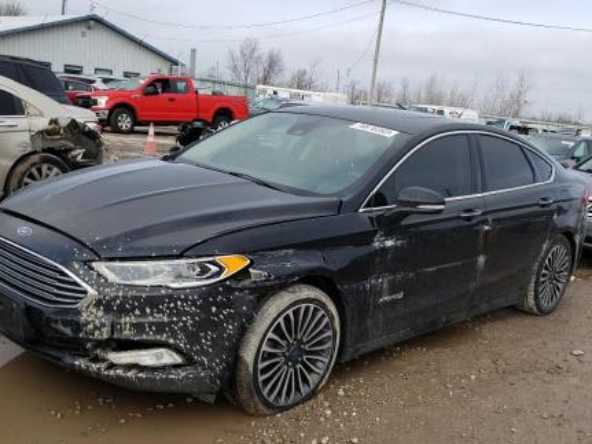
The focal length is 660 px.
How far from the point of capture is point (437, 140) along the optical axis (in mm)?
4442

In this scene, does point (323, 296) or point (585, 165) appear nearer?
point (323, 296)

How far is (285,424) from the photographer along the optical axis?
351cm

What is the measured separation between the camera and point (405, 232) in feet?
13.2

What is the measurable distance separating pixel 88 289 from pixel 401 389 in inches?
79.6

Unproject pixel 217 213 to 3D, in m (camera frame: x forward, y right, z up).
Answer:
(3.42, -0.40, 0.04)

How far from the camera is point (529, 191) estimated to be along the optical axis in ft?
17.0

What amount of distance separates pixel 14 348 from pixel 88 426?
1.09 m

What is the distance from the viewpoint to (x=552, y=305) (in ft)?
19.1

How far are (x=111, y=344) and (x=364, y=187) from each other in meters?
1.67

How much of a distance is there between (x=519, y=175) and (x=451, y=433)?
239 centimetres

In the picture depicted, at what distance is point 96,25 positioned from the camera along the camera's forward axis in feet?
128

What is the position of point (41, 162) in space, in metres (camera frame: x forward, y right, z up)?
(7.40, -2.78, 0.64)

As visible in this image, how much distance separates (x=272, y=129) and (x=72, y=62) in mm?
37043

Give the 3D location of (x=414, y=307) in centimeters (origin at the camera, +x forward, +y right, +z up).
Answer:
(420, 75, -54)

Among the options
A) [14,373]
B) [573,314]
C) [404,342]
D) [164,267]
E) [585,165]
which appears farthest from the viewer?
[585,165]

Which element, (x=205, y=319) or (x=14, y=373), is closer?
(x=205, y=319)

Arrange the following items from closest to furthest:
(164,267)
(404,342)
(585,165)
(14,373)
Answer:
(164,267), (14,373), (404,342), (585,165)

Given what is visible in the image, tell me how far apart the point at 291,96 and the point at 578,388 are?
3257 centimetres

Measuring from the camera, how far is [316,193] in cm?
389

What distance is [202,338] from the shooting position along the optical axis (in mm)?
3201

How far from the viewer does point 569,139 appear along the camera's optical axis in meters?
14.6

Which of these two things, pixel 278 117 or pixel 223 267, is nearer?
pixel 223 267
